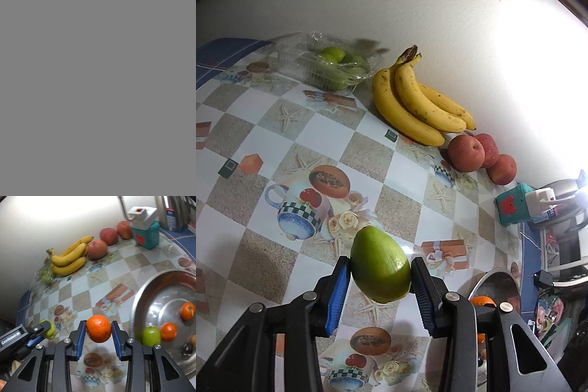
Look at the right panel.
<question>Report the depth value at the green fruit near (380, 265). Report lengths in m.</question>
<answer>It's roughly 0.102 metres from the lens.</answer>
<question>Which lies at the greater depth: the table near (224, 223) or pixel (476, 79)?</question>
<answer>My answer is pixel (476, 79).</answer>
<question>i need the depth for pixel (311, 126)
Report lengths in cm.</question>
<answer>Somewhere near 22.7 centimetres.</answer>
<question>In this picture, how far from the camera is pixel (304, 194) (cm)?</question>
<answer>About 19.5 centimetres.</answer>
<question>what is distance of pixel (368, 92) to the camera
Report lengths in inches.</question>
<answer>The depth is 12.4 inches.</answer>
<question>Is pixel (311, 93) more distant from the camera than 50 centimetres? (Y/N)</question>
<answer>N</answer>
